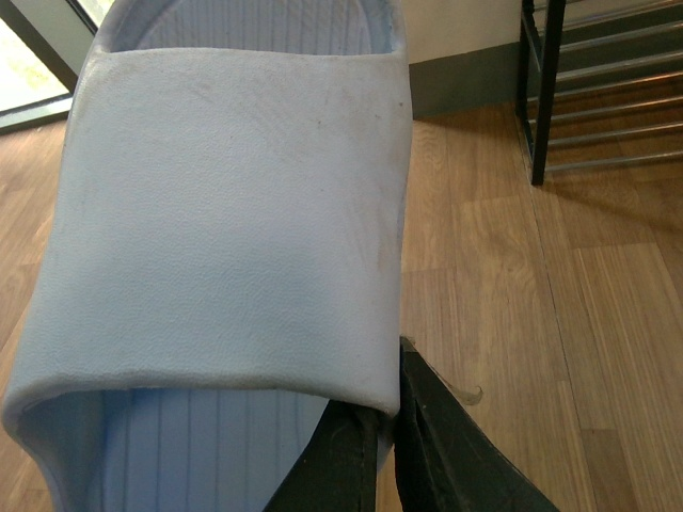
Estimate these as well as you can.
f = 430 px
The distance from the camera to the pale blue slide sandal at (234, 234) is 73 mm.
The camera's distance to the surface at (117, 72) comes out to 89 mm.
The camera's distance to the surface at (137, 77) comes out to 87 mm.
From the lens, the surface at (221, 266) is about 71 mm away.
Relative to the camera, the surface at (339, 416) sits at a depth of 69 mm.
